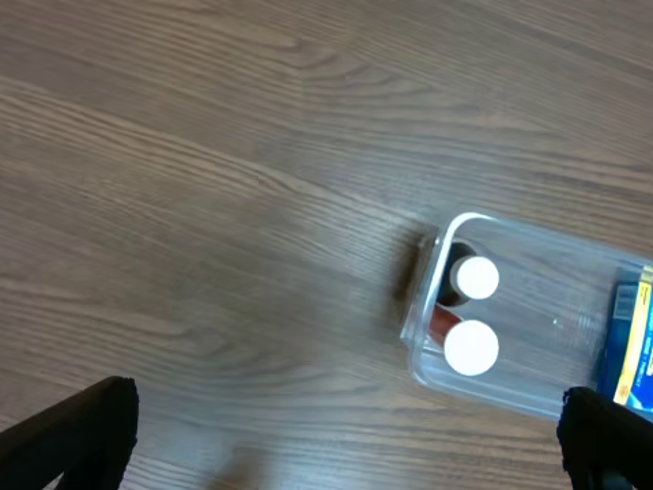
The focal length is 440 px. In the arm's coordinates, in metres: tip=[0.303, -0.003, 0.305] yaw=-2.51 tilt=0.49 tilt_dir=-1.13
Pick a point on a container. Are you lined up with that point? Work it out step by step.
Container: at (543, 312)
Where the gripper would land: (312, 290)
Error right in the image ~ 0.223 m
Error up in the image ~ -0.020 m
Image right, in the arm's axes = (cos(yaw), sin(yaw)) = (cos(-2.51), sin(-2.51)) = (-0.807, -0.590)
Image up, in the arm's axes = (-sin(yaw), cos(yaw)) = (0.590, -0.807)
Move = error right * image right + error up * image up = 0.223 * (-0.807, -0.590) + (-0.020) * (0.590, -0.807) = (-0.192, -0.115) m
New position = tip + move = (0.303, -0.003) + (-0.192, -0.115) = (0.111, -0.118) m
Distance to move = sqrt((-0.192)**2 + (-0.115)**2) = 0.224 m
Lined up (within 0.02 m)? 0.224 >= 0.02, so no
